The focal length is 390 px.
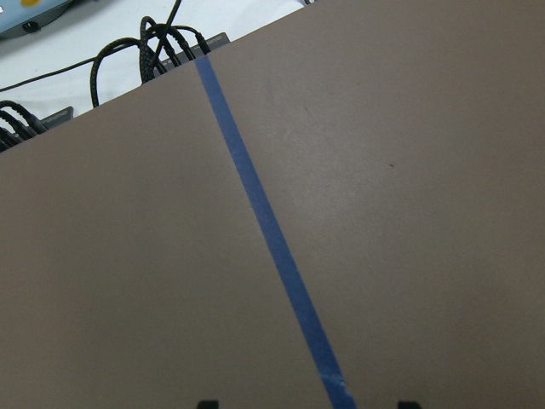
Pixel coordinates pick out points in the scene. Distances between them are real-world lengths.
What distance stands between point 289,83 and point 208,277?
135 millimetres

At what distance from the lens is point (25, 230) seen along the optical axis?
25.6cm

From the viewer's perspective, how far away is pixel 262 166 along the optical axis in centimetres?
23.9

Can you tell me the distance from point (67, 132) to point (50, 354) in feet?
0.492

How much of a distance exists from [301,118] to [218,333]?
0.448 feet

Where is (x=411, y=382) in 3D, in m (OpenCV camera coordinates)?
(0.063, 0.082, 0.180)

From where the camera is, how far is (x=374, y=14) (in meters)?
0.268

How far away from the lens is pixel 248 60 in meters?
0.274

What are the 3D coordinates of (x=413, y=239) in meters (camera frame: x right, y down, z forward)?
(0.073, 0.019, 0.205)

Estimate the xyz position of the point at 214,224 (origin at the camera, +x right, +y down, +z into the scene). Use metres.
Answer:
(-0.035, 0.012, 0.231)

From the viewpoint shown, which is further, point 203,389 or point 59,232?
point 59,232

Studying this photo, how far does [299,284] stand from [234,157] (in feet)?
0.293

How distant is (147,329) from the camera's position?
0.704ft

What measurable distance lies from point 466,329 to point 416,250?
0.139ft

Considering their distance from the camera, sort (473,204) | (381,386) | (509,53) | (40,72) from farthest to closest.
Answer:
(40,72) > (509,53) > (473,204) > (381,386)

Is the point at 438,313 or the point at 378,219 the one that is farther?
the point at 378,219

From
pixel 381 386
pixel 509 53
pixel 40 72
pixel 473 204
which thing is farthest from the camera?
pixel 40 72

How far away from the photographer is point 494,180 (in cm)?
20.8

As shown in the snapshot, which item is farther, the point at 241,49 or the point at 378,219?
the point at 241,49

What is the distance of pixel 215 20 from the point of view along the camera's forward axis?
434mm

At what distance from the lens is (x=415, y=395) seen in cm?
17.8

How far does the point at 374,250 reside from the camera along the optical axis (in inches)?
8.15

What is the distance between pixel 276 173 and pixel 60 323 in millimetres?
152
